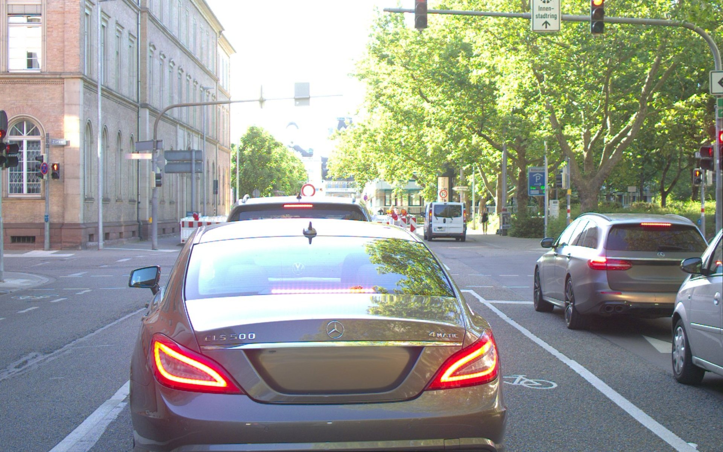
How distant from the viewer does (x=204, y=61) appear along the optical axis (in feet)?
241

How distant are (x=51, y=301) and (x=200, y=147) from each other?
2017 inches

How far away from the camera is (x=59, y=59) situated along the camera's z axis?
44.3 metres

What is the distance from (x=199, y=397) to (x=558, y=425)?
158 inches

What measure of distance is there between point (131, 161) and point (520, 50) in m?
16.6

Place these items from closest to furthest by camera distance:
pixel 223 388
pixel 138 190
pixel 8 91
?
pixel 223 388 → pixel 8 91 → pixel 138 190

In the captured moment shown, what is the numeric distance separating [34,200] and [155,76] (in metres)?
13.7

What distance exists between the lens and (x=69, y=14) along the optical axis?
44.3 metres

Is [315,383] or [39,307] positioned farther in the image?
[39,307]

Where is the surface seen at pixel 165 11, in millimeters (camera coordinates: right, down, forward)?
(-8918, -9586, 59403)

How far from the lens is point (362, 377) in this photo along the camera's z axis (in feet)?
18.8

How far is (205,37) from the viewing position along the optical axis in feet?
241

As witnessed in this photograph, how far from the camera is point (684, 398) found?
34.5 ft

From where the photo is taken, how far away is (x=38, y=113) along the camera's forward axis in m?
44.3

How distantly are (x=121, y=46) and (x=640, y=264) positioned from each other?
37593mm

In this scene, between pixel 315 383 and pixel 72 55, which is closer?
pixel 315 383

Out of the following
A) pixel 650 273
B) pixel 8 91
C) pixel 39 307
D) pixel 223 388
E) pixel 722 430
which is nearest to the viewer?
pixel 223 388

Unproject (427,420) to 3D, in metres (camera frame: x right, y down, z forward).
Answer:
(0.30, 0.87, 5.70)

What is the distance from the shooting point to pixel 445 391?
577 centimetres

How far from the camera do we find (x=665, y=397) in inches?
416

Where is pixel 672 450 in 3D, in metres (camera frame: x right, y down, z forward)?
(1.99, 1.44, 8.19)

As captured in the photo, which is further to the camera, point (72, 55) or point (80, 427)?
point (72, 55)

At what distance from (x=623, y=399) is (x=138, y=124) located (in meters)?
45.2
